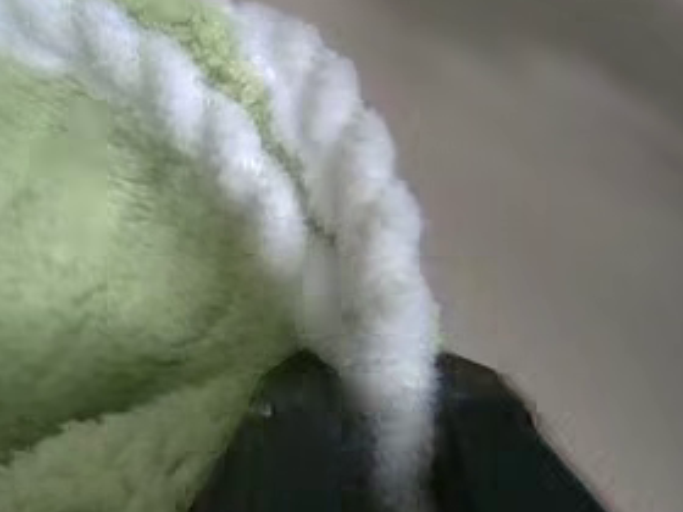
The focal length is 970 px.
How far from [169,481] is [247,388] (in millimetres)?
13

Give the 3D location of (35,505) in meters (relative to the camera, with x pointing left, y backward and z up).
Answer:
(0.026, -0.078, -0.021)

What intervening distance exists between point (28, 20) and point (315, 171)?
0.124 ft

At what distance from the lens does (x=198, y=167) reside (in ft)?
0.326

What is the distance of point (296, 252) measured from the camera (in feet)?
0.304

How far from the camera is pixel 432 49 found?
0.832ft

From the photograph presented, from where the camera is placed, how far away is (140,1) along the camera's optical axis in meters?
0.106

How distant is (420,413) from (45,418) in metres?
0.037

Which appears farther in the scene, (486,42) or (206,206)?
(486,42)

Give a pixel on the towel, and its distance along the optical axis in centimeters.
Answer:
(313, 176), 9.6 centimeters

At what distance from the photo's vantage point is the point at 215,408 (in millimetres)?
87

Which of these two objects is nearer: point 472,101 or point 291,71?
point 291,71

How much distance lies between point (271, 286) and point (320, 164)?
0.044 ft

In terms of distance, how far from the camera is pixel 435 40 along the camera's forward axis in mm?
256

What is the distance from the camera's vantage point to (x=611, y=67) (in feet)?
0.949

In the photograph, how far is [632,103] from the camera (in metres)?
0.285

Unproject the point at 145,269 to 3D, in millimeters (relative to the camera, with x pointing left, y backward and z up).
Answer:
(20, -98, -1)

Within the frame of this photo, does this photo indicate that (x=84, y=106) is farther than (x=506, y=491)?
Yes
